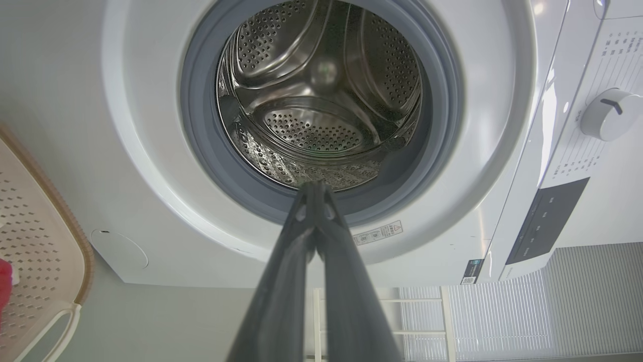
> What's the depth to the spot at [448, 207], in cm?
Roughly 35.8 cm from the viewpoint.
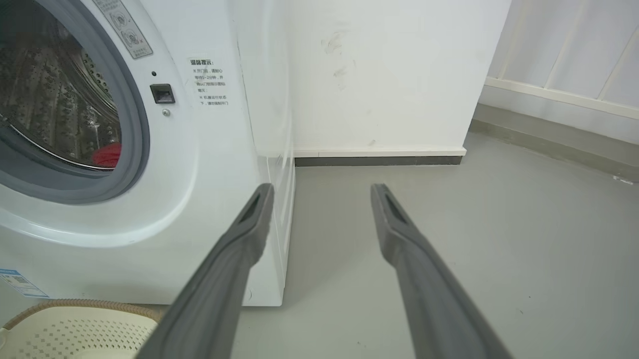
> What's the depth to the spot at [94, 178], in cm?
Roughly 41.3 cm from the viewpoint.
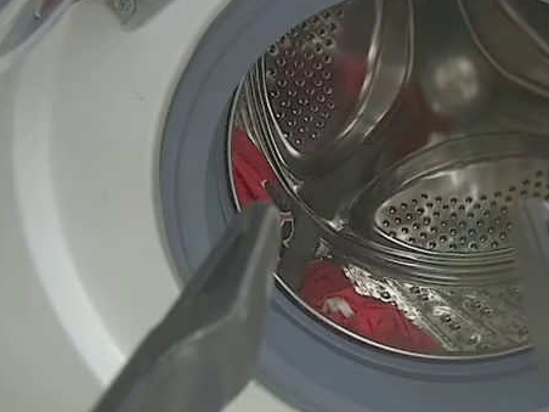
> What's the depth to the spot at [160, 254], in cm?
Roughly 41.5 cm from the viewpoint.
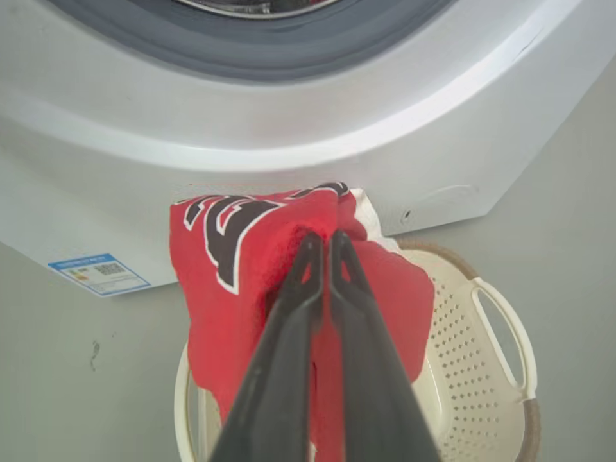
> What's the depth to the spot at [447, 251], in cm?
Roughly 34.0 cm from the viewpoint.
